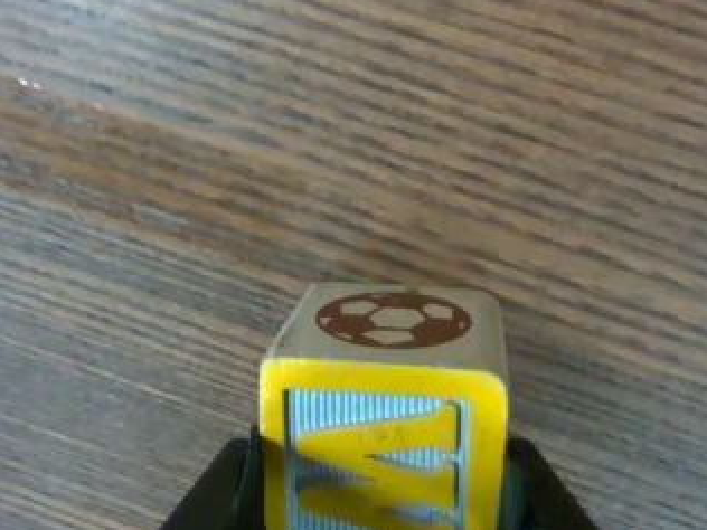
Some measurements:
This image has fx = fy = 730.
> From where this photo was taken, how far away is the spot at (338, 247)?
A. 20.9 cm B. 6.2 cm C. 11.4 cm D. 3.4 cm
C.
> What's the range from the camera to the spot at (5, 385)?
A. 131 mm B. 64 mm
A.
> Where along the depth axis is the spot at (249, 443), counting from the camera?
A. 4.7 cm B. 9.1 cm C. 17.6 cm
B.
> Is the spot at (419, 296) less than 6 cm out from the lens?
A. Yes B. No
B.
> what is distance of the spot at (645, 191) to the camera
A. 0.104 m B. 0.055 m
A.
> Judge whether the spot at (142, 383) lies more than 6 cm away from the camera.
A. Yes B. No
A.
